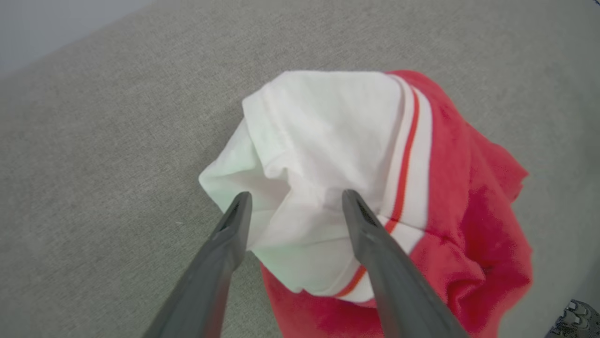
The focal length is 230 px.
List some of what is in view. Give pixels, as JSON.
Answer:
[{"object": "white sleeve", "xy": [324, 122]}]

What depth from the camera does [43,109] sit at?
0.597 ft

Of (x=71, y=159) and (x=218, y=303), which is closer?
(x=218, y=303)

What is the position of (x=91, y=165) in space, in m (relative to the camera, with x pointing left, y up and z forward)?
(0.157, -0.002, 0.170)

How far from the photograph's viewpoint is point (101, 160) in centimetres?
17.2

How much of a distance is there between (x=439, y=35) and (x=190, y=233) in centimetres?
32.8

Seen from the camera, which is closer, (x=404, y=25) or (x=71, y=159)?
(x=71, y=159)

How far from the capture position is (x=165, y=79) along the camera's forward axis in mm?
200

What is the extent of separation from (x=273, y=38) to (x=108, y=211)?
205 mm

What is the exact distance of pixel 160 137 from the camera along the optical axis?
0.18 metres

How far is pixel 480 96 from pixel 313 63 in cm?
18.6

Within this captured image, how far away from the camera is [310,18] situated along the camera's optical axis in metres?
0.24

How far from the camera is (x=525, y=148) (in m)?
0.24

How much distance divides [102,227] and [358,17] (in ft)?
1.00

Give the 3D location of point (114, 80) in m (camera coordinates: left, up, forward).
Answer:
(0.161, 0.072, 0.196)

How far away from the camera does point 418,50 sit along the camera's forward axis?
0.811 ft

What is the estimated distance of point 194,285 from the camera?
61 mm

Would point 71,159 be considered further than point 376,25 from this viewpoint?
No
